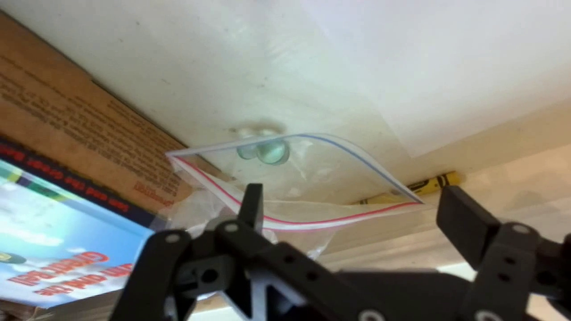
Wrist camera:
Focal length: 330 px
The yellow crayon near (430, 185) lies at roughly 24 centimeters from the camera.
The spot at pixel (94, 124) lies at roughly 16 centimeters from the camera.
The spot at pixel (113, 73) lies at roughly 17 centimeters from the camera.
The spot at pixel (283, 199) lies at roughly 26 centimeters from the camera.
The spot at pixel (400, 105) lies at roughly 19 centimeters from the camera.
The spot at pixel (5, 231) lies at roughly 17 centimeters from the camera.
